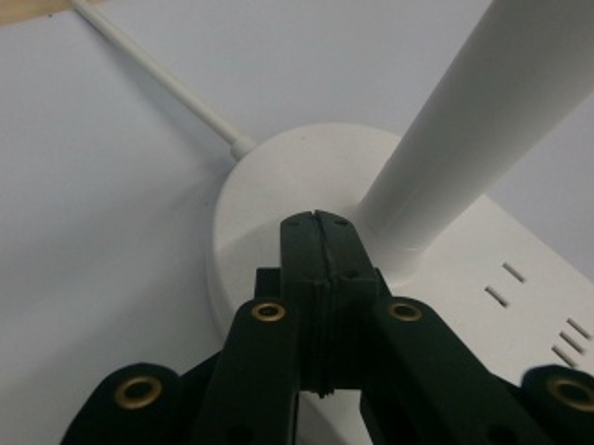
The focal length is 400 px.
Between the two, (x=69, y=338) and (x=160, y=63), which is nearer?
(x=69, y=338)

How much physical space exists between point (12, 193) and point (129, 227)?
0.042 metres

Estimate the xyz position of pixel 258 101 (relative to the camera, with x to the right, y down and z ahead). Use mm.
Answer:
(-18, -58, 190)

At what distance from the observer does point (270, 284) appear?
0.086 meters

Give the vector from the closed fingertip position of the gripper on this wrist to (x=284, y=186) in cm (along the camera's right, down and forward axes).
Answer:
(-0.8, -1.9, 1.4)

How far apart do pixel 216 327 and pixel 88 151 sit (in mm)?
87

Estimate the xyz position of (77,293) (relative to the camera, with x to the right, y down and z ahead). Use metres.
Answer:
(-0.070, 0.023, 0.125)

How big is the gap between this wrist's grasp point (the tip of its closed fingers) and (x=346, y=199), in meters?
0.026

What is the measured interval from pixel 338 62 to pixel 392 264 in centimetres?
15.3

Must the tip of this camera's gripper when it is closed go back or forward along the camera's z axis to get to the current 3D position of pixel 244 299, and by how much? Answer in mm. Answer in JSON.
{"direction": "back", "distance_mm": 19}

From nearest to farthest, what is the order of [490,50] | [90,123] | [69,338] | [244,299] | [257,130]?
[490,50], [244,299], [69,338], [90,123], [257,130]

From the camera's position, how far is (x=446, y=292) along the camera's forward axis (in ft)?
0.401

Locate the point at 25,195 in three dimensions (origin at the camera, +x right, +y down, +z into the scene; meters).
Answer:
(-0.096, -0.010, 0.137)

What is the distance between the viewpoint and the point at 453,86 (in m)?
0.075

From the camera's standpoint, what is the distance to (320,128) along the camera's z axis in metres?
0.146

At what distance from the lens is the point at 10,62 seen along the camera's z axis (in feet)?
0.544

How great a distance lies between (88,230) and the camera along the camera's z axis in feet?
0.448

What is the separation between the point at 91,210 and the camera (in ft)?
0.460

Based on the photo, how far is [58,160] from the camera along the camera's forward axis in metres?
0.147

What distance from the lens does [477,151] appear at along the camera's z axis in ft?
0.257

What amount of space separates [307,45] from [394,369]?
19.8 centimetres

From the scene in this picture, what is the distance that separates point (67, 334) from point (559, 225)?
0.210 metres

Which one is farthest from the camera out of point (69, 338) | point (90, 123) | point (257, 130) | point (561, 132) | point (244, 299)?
point (561, 132)

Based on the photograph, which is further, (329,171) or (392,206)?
(329,171)

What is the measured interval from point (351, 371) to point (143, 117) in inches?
5.39

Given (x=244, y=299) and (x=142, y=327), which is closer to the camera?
(x=244, y=299)

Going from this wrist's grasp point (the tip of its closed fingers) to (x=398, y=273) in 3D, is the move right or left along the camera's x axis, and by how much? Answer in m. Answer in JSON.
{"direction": "right", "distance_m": 0.025}
